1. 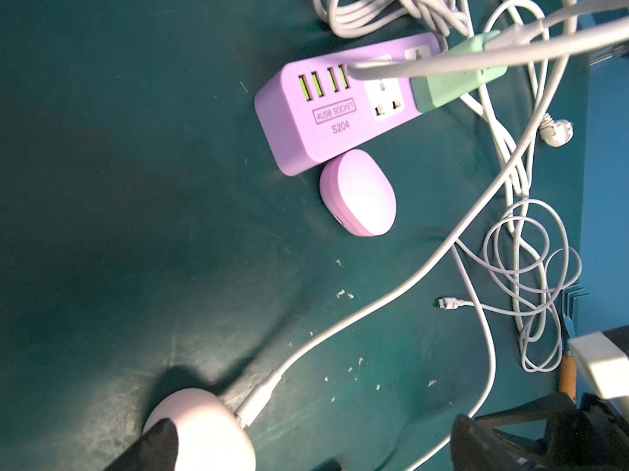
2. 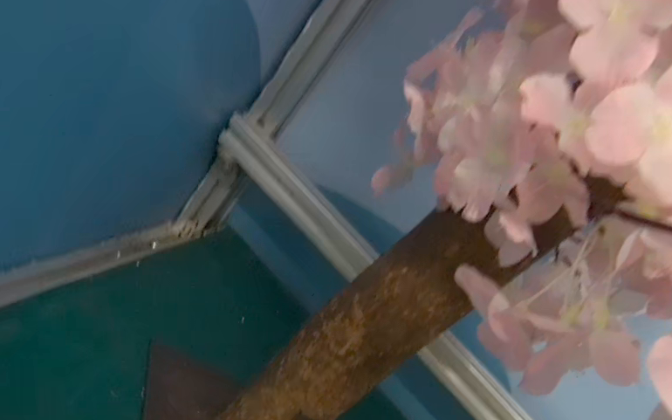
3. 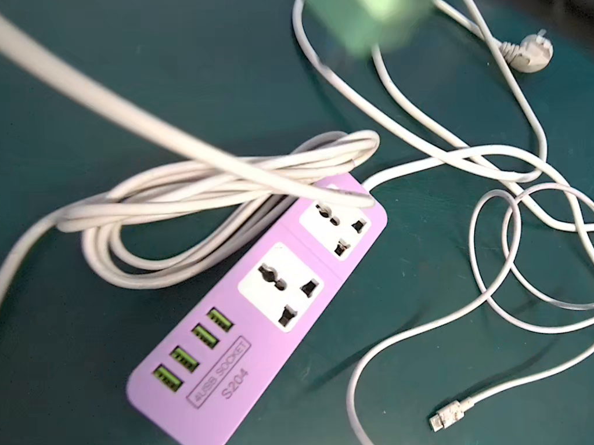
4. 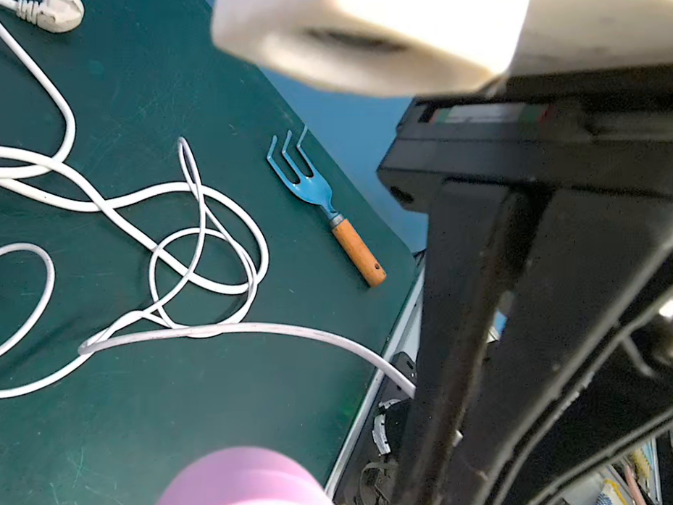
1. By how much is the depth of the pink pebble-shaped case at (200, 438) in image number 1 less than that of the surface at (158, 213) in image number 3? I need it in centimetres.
6.9 centimeters
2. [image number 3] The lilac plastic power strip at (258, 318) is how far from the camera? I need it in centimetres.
Roughly 19.2 centimeters
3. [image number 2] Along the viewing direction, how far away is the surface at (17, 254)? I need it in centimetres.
Roughly 36.3 centimeters
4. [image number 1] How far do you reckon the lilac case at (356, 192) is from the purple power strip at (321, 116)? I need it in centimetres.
Roughly 4.8 centimeters
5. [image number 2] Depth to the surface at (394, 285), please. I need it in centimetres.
Roughly 29.4 centimeters
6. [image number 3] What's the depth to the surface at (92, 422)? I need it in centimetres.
Roughly 19.0 centimeters
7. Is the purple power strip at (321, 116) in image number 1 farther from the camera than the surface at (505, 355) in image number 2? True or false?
False
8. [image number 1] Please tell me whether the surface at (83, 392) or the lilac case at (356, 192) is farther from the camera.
The lilac case at (356, 192)
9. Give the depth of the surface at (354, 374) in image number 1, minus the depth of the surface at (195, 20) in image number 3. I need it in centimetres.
-6.6 centimeters
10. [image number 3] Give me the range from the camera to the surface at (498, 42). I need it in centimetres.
Roughly 37.0 centimeters
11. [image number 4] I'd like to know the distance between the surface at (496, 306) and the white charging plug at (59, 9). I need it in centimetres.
Roughly 43.7 centimeters
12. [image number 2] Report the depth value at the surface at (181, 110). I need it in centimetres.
Roughly 45.2 centimeters
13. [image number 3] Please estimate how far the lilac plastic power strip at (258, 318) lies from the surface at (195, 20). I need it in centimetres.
Roughly 19.2 centimeters
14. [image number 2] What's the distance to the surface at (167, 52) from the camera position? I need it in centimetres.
Roughly 39.0 centimeters
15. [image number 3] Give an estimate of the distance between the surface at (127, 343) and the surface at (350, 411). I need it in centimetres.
Roughly 11.9 centimeters
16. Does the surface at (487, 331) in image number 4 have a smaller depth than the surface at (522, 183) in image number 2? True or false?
True
